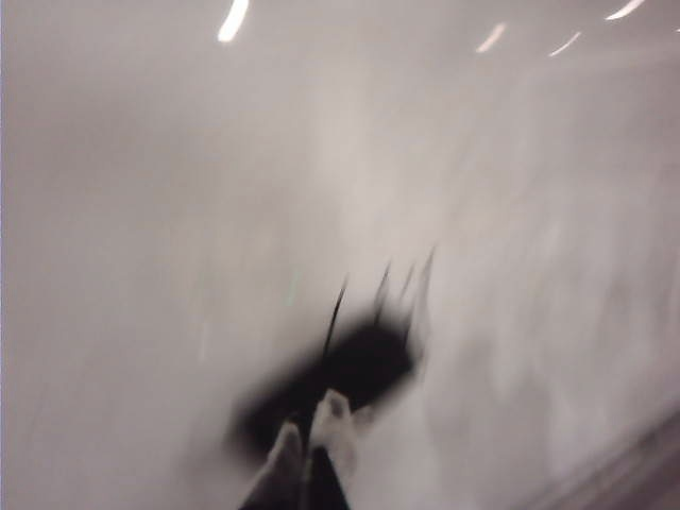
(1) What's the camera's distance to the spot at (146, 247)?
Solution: 25 cm
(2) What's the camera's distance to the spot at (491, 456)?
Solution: 44 cm
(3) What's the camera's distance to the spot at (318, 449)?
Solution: 9 cm
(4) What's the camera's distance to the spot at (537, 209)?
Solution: 42 cm
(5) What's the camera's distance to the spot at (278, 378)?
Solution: 30 cm
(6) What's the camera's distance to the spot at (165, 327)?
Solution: 26 cm
